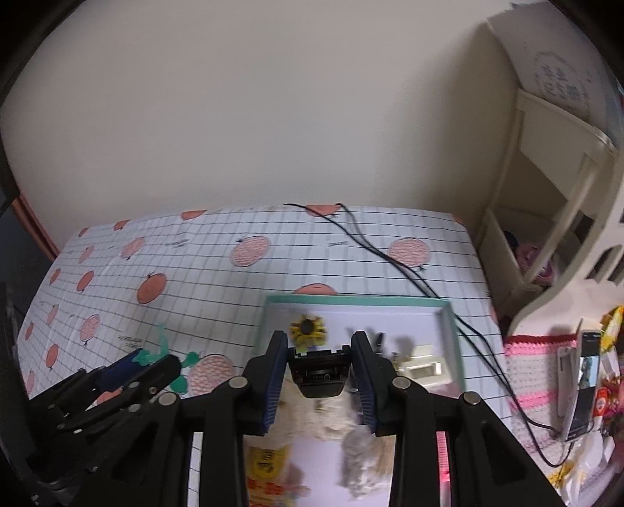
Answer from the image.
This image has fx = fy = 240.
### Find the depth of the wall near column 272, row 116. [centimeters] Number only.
35.7

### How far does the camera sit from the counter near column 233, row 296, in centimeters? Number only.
33.4

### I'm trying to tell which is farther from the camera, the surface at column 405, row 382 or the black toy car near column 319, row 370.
black toy car near column 319, row 370

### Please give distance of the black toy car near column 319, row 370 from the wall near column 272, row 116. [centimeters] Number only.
41.8

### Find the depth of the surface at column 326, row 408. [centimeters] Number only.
20.2

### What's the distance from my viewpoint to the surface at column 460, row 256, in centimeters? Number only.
34.4

